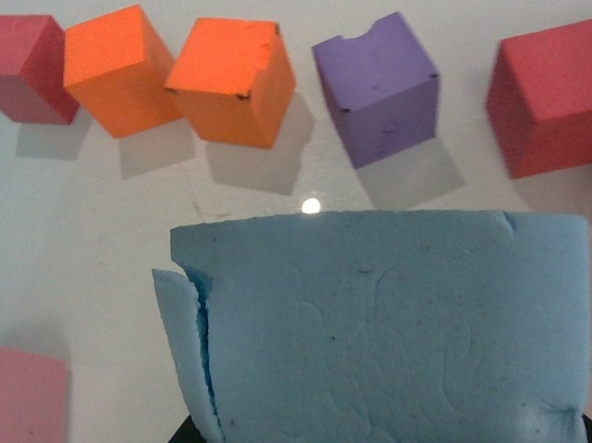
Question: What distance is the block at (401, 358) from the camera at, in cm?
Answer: ~6.6 centimeters

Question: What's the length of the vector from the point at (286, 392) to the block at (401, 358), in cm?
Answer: ~1.8 centimeters

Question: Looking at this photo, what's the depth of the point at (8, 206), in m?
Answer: ~0.379 meters

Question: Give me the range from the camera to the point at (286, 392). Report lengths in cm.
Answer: ~6.8 centimeters

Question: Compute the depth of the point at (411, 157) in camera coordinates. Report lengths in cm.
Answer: ~31.7 centimeters

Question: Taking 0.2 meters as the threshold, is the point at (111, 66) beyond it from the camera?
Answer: Yes

